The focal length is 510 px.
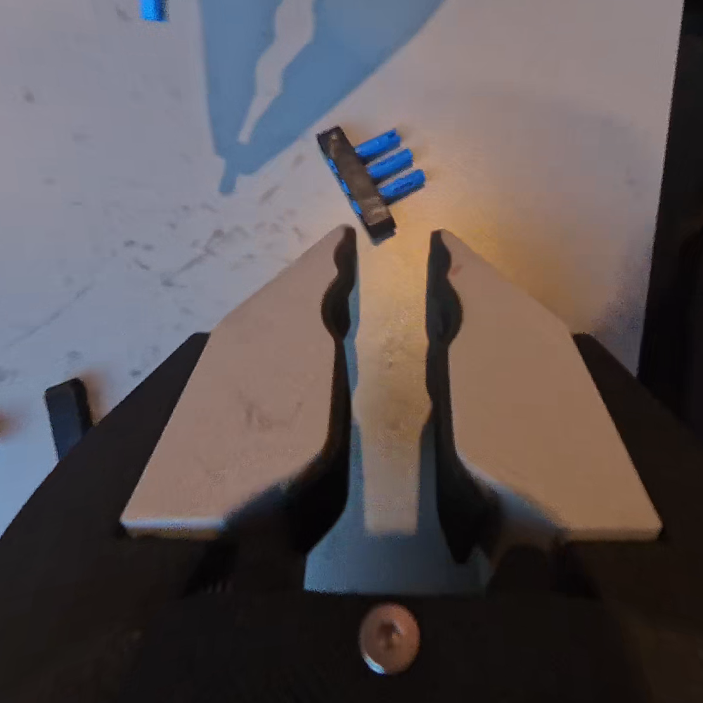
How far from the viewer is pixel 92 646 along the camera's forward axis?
60 millimetres

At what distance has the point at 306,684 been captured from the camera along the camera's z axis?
0.170 feet

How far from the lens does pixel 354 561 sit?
0.494 feet

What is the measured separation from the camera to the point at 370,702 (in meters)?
0.05

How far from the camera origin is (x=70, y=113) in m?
0.17

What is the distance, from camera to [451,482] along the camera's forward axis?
7.6cm

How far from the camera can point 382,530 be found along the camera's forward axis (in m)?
0.15

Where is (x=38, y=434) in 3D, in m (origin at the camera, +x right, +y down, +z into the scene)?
(-0.090, 0.022, 0.163)

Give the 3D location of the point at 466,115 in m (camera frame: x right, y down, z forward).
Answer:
(0.039, -0.080, 0.158)

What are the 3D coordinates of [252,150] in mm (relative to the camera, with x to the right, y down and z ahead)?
(-32, -68, 165)

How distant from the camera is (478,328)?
94mm

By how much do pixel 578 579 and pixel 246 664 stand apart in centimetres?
3.7

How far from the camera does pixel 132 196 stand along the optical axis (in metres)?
0.17
